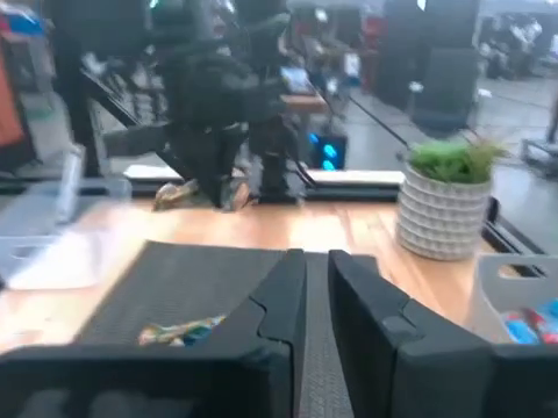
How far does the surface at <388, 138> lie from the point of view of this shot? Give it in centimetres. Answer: About 423.0 cm.
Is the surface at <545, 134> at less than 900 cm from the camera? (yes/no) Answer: Yes.
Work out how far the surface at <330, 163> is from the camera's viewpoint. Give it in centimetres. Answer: About 287.4 cm from the camera.
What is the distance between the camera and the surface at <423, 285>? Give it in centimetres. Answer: 51.9 cm from the camera.
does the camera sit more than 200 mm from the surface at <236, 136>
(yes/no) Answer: Yes.
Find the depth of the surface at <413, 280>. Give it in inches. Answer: About 20.7 in from the camera.
